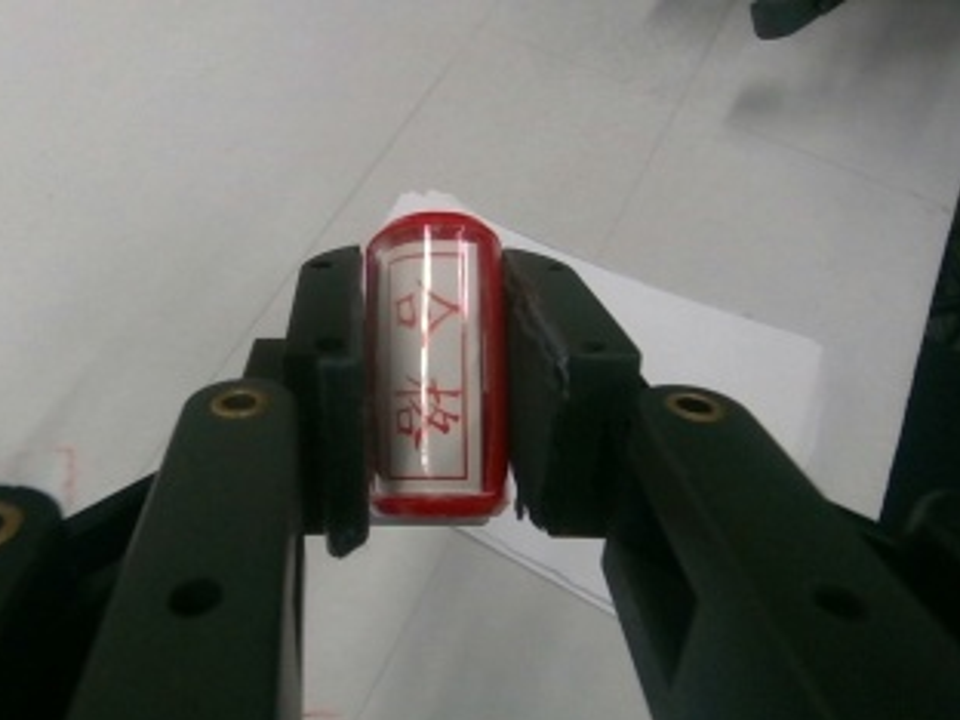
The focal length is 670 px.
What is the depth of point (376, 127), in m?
0.27
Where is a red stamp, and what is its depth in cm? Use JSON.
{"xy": [435, 370], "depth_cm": 10.1}
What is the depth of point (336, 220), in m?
0.25
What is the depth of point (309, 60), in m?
0.28
